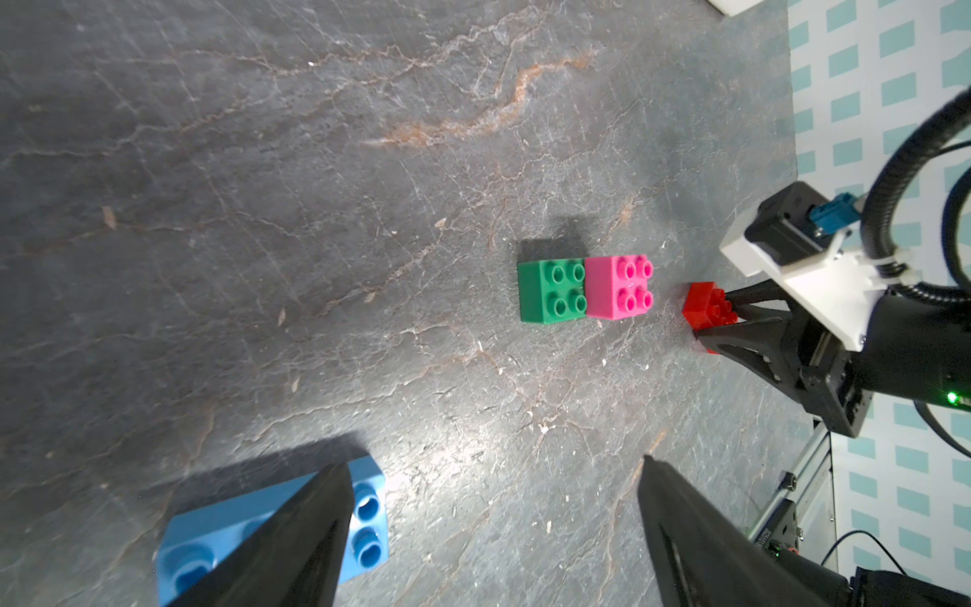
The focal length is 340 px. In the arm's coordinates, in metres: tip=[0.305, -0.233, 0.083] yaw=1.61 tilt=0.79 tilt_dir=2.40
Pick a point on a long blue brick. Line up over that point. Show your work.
Long blue brick: at (367, 513)
Spot straight below the gripper: (400, 425)
Error right in the image ~ -0.020 m
Error up in the image ~ -0.021 m
Image right, in the arm's axes = (cos(yaw), sin(yaw)) = (cos(1.61), sin(1.61)) = (-0.039, 0.999)
Image up, in the arm's axes = (-sin(yaw), cos(yaw)) = (-0.999, -0.039)
Move = error right * image right + error up * image up = -0.020 * (-0.039, 0.999) + (-0.021) * (-0.999, -0.039) = (0.022, -0.019) m
New position = tip + move = (0.305, -0.233) + (0.022, -0.019) = (0.327, -0.252) m
Length of the move = sqrt(0.022**2 + (-0.019)**2) = 0.029 m
Lined up already (within 0.02 m)? 0.029 >= 0.02, so no
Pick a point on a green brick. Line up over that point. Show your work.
Green brick: at (550, 292)
Spot straight below the gripper: (400, 425)
Error right in the image ~ 0.074 m
Error up in the image ~ 0.057 m
Image right, in the arm's axes = (cos(yaw), sin(yaw)) = (cos(1.61), sin(1.61)) = (-0.039, 0.999)
Image up, in the arm's axes = (-sin(yaw), cos(yaw)) = (-0.999, -0.039)
Move = error right * image right + error up * image up = 0.074 * (-0.039, 0.999) + 0.057 * (-0.999, -0.039) = (-0.060, 0.072) m
New position = tip + move = (0.305, -0.233) + (-0.060, 0.072) = (0.245, -0.161) m
Length of the move = sqrt((-0.060)**2 + 0.072**2) = 0.094 m
Lined up already (within 0.02 m)? 0.094 >= 0.02, so no
